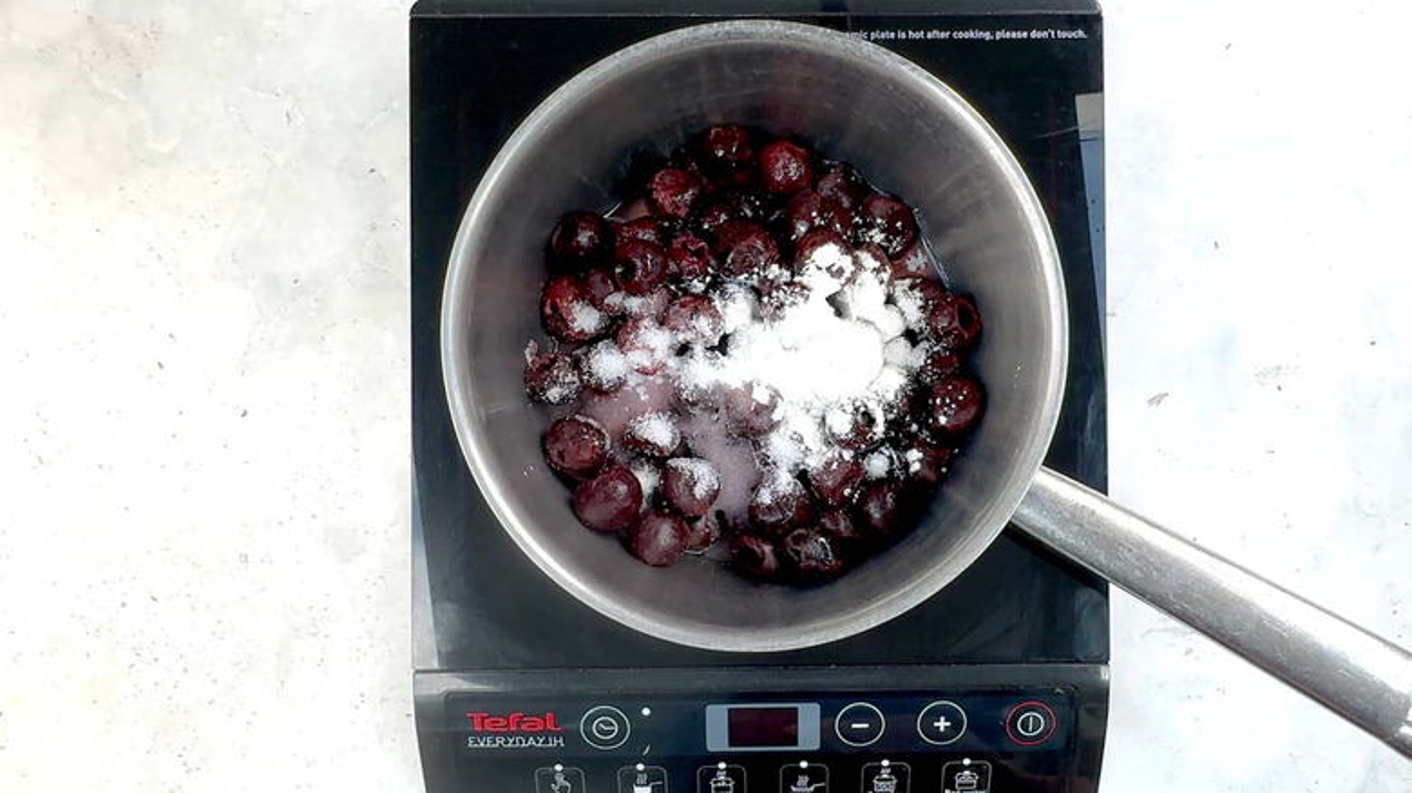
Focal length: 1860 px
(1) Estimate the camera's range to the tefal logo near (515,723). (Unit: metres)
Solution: 0.727 m
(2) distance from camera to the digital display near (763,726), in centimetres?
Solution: 72.7 cm
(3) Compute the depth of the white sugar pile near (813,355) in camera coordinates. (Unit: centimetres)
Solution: 66.7 cm
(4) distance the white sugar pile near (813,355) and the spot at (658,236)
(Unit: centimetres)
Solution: 7.7 cm
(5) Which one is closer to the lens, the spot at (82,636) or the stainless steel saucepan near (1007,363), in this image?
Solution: the stainless steel saucepan near (1007,363)
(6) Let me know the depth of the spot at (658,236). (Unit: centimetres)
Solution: 69.3 cm
